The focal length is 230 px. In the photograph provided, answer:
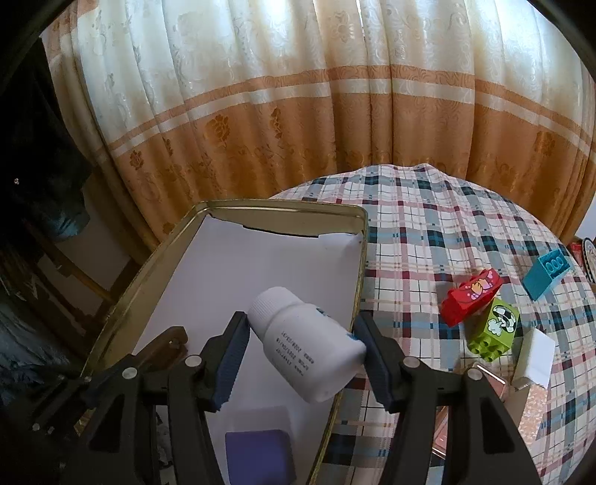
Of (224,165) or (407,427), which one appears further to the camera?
(224,165)

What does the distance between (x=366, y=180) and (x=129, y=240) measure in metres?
1.249

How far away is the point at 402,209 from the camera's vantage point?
0.260 meters

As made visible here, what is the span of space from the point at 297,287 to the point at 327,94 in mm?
425

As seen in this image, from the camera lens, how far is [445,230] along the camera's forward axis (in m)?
0.233

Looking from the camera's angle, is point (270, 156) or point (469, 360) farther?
point (270, 156)

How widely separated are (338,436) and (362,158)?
1.744ft

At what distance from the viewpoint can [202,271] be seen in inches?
8.84

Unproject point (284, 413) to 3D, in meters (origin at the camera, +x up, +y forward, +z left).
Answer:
(-0.106, 0.129, 0.011)

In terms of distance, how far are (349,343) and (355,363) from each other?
1.0cm

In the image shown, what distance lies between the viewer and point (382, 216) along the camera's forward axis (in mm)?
260

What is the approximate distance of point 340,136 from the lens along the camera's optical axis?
1.574 feet

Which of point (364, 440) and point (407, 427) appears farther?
point (364, 440)

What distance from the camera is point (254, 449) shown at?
97mm

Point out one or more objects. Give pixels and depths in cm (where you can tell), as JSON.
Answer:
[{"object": "purple block", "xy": [259, 455]}, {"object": "white pill bottle", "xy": [306, 347], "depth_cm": 8.5}, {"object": "red brick", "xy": [471, 297], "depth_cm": 14.4}, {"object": "blue brick", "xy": [548, 272]}, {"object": "white block", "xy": [533, 360]}, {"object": "plaid tablecloth", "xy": [428, 231], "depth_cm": 23.5}]

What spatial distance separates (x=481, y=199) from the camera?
9.94 inches

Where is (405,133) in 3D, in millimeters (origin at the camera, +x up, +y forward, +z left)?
(266, 402, -226)

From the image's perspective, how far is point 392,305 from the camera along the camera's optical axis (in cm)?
18.8
